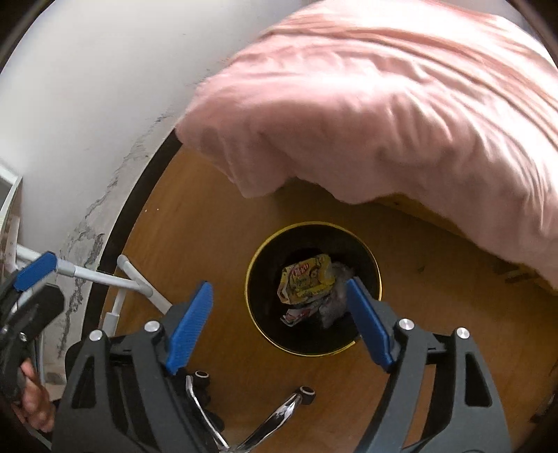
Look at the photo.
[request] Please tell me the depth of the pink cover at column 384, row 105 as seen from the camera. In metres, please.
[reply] The camera is 0.212 m from the pink cover at column 384, row 105.
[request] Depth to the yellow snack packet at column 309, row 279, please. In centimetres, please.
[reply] Looks like 50.9 cm.
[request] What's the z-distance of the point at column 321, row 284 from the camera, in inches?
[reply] The depth is 19.7 in.
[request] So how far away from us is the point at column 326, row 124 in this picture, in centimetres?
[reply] It's about 24.3 cm away.
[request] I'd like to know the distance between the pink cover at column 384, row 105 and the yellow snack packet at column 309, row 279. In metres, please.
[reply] It's about 0.412 m.
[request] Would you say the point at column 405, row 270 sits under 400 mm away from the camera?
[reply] no
